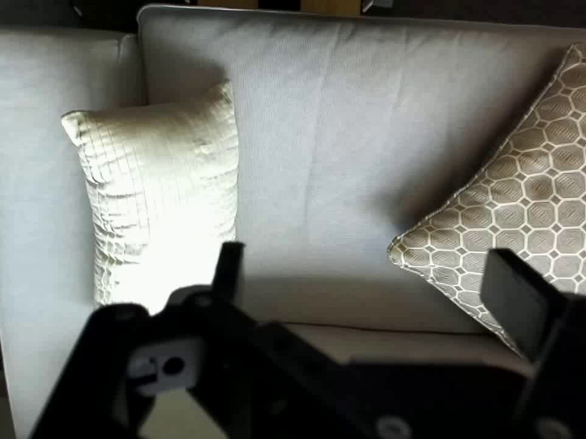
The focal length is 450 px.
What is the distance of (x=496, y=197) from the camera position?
746 millimetres

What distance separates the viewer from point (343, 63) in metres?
0.780

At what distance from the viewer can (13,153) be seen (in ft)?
2.474

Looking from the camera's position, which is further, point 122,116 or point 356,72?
point 356,72

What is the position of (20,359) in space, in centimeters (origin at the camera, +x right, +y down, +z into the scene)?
(-54.7, 28.2, 87.3)

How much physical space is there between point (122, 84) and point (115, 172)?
0.214m

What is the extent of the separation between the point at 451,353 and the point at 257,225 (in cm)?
47.5

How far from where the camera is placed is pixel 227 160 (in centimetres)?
74.9

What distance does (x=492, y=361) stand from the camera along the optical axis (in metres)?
0.915

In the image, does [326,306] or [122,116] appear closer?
[122,116]

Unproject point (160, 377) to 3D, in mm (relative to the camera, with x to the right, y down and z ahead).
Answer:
(-34, 40, 113)

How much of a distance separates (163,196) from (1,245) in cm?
38.0

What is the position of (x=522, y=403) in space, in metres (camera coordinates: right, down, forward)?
(0.038, 0.031, 0.077)

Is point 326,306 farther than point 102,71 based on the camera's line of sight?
Yes

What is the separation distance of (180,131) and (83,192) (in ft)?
0.812

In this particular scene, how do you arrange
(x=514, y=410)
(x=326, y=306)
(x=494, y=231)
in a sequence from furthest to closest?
(x=326, y=306), (x=494, y=231), (x=514, y=410)

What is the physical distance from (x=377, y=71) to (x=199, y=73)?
1.011 feet

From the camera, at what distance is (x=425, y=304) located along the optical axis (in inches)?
37.70

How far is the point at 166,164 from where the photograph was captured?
0.653 meters

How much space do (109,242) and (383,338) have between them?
585 mm

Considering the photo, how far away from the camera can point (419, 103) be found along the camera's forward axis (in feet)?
2.670

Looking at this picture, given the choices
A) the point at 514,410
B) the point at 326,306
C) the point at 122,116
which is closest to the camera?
the point at 514,410

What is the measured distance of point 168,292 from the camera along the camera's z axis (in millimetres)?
732
